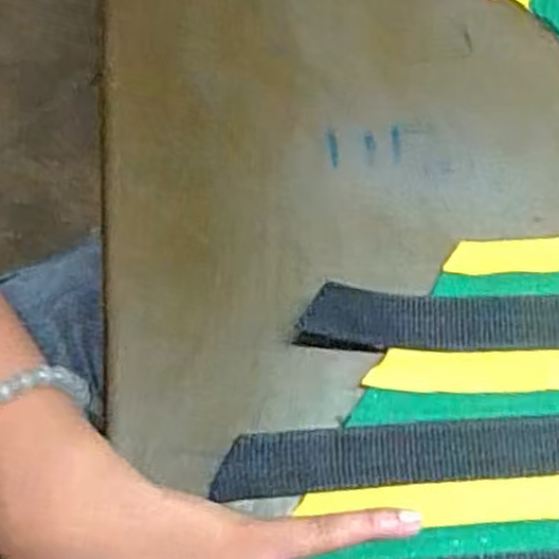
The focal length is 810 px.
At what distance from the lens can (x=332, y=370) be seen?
1.126ft

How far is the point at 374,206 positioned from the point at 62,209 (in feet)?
2.968

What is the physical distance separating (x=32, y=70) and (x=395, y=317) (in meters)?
1.099

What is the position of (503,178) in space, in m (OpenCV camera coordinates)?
(0.104, -0.047, 0.367)

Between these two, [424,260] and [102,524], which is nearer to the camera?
[102,524]

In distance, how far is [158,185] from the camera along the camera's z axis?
14.93 inches

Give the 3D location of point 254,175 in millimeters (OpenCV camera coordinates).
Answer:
(-11, -48, 378)

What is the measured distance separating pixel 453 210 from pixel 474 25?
0.102 metres

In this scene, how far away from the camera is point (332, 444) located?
0.327 meters

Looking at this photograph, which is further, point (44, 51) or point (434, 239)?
point (44, 51)

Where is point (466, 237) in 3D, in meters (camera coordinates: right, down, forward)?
(0.084, -0.019, 0.356)

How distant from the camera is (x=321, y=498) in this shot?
32.3 cm

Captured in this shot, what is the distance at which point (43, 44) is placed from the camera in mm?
1301

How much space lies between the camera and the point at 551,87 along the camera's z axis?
383mm

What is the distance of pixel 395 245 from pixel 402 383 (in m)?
0.064

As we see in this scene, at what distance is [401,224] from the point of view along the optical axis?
36.3cm

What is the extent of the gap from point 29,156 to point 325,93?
0.939m

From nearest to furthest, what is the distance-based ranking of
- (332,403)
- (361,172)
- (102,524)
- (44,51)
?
(102,524), (332,403), (361,172), (44,51)

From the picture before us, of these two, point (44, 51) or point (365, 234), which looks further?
point (44, 51)

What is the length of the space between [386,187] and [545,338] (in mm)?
99

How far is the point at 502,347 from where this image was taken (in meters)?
0.337

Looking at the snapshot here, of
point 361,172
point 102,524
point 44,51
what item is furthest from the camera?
point 44,51

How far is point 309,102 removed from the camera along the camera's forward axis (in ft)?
1.280
